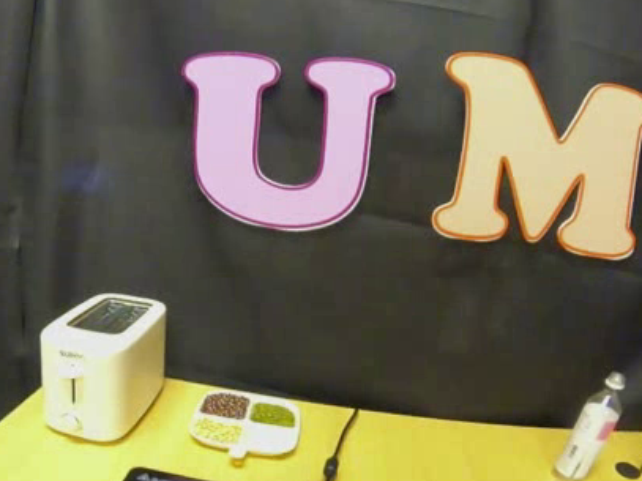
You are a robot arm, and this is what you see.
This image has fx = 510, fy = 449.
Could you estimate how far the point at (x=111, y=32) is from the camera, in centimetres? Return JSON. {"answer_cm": 69.0}
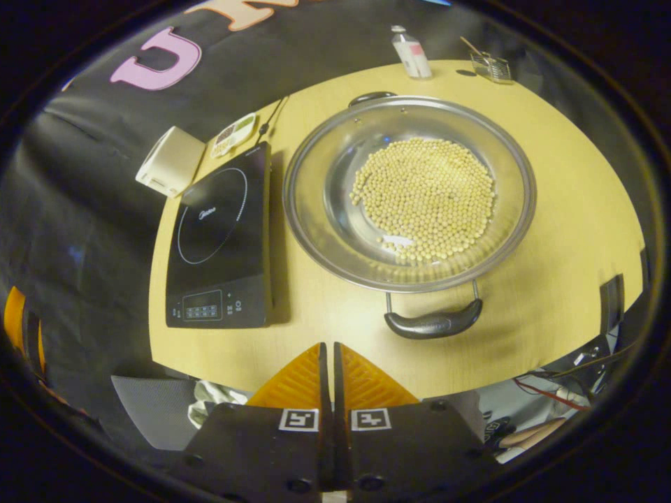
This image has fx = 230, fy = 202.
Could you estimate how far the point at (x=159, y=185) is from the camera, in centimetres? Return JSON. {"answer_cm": 47.9}
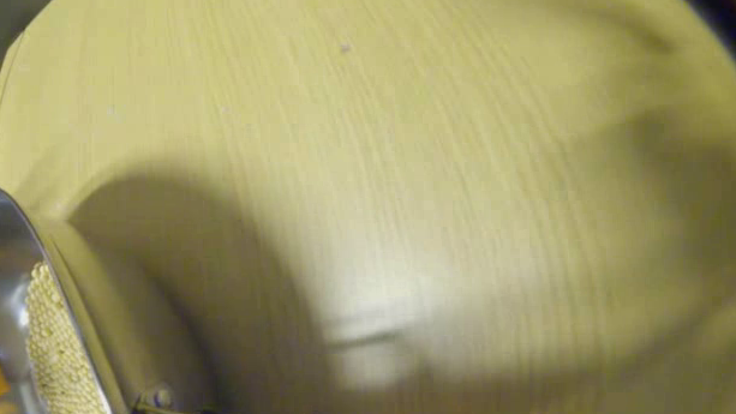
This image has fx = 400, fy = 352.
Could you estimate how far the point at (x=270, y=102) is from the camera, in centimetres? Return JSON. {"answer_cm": 17.6}
